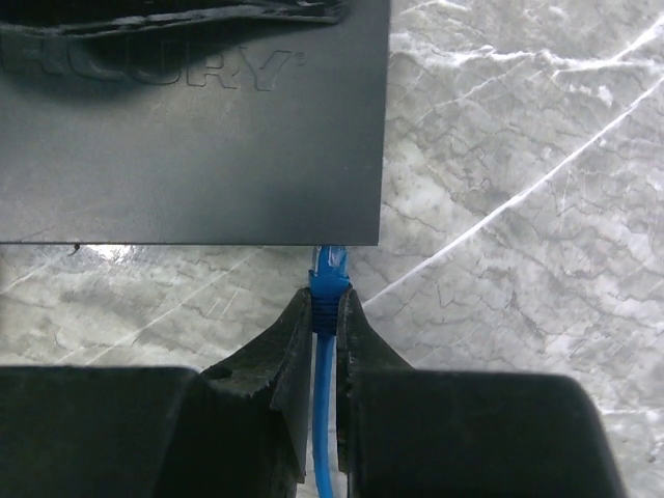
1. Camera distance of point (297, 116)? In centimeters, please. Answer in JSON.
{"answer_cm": 12.1}
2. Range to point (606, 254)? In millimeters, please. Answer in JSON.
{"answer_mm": 177}
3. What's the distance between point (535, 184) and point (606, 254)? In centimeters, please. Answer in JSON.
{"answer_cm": 4.9}
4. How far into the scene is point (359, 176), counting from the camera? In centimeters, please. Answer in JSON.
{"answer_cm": 12.5}
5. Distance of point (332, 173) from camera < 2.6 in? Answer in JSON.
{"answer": false}
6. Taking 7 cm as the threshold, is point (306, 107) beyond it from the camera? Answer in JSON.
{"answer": true}
